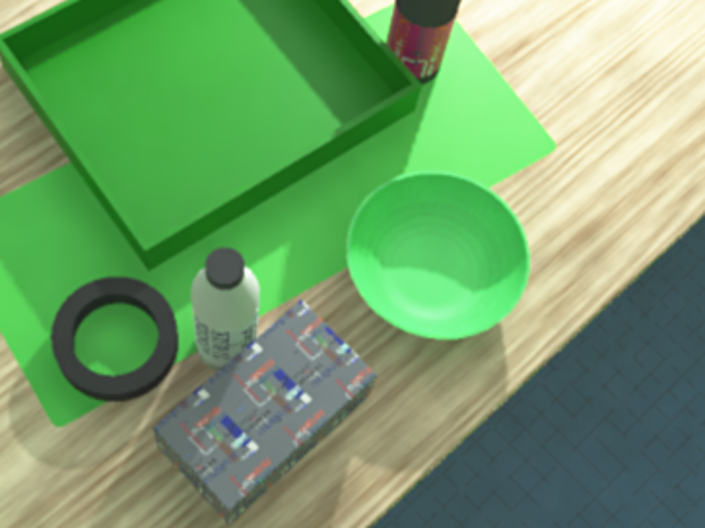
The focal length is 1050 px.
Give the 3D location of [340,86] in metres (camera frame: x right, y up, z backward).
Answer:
(-0.012, 0.178, -1.062)

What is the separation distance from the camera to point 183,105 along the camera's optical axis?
1.034 metres

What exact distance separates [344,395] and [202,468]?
0.428 feet

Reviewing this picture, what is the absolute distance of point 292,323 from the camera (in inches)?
34.90

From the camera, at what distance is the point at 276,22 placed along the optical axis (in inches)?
42.75

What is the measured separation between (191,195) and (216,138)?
0.066 meters

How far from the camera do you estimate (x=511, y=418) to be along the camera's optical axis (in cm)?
158.7

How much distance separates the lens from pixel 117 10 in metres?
1.072

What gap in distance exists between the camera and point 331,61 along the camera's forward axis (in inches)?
42.24

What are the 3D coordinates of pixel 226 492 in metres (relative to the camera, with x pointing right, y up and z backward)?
(-0.100, -0.180, -0.822)

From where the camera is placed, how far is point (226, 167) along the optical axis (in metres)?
1.010

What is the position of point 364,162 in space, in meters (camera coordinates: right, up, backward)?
(0.011, 0.099, -1.032)

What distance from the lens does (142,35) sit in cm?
106.2

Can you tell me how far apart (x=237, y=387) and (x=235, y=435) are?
0.041 m

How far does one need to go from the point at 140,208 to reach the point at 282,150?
149 mm

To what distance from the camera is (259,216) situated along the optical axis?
3.269ft
